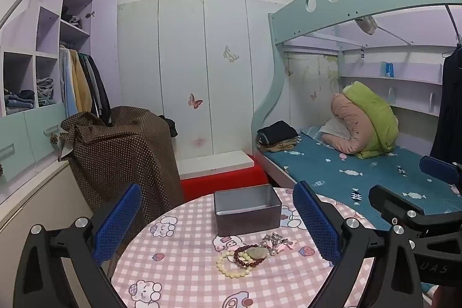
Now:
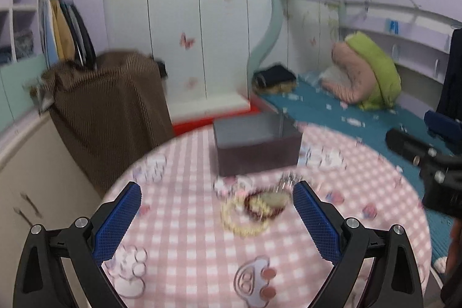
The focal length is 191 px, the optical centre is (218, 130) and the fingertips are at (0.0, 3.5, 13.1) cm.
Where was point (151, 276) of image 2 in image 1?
[164, 301]
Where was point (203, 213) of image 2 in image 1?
[204, 261]
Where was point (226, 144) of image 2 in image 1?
[223, 212]
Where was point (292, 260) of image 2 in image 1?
[265, 295]
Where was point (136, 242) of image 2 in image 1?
[154, 279]
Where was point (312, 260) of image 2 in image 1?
[281, 295]
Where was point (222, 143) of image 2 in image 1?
[220, 211]
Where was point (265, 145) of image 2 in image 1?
[254, 213]
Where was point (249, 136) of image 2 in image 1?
[242, 204]
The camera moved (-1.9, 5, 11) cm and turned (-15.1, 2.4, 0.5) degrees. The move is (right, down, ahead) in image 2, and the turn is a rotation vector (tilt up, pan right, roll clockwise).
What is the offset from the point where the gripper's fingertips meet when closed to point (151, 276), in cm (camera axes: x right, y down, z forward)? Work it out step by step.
Match in image 1: (164, 301)
Lens distortion: too large to triangulate
Estimated depth: about 17.0 cm
Right of the camera: about -8.3 cm
Down from the camera: about 17.9 cm
From the fingertips = (right, down, depth) - fingertips = (-8.3, 17.9, 17.0) - (0.0, 3.5, 13.1) = (-8.3, 14.4, 3.9) cm
Between the fingers? no
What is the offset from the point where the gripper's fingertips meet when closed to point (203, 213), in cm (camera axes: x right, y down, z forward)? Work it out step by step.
Match in image 1: (204, 261)
Lens distortion: too large to triangulate
Estimated depth: about 25.9 cm
Right of the camera: about -2.2 cm
Down from the camera: about 12.3 cm
From the fingertips = (right, down, depth) - fingertips = (-2.2, 12.3, 25.9) - (0.0, 3.5, 13.1) = (-2.2, 8.8, 12.8) cm
Between the fingers? no
